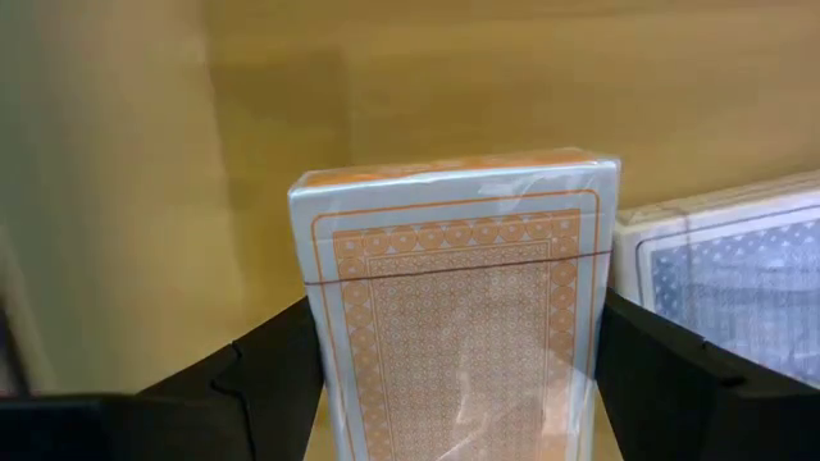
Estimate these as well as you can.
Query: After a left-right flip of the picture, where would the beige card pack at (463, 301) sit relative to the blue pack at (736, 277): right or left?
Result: right
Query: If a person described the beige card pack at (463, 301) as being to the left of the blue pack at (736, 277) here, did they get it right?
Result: yes
